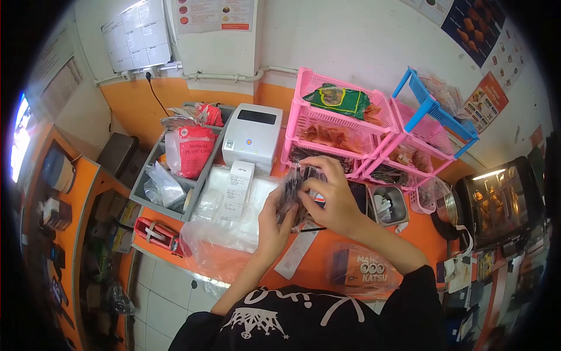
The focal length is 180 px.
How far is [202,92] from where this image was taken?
697 millimetres

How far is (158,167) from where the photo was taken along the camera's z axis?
0.483 metres

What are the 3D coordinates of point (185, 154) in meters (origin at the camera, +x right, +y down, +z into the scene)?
(-0.289, -0.064, 0.462)

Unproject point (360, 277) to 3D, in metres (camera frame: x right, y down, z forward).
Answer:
(0.221, 0.292, 0.426)

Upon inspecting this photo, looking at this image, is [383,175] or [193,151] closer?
[193,151]

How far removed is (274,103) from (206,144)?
17.02 inches

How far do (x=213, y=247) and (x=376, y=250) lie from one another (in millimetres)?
399

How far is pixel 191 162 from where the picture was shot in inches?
19.51

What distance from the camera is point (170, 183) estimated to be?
0.513 metres

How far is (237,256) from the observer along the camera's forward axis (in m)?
0.505

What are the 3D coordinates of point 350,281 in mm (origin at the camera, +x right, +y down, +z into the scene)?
(189, 299, 420)

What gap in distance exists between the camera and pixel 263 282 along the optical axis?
0.445m

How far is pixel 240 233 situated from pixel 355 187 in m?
0.462

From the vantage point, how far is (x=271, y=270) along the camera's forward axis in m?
0.505

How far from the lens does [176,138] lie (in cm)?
46.1

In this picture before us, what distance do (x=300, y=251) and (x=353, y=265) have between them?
0.184 m

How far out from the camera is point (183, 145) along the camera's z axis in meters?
0.463

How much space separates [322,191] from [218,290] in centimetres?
43.7

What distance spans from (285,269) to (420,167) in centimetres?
68.3
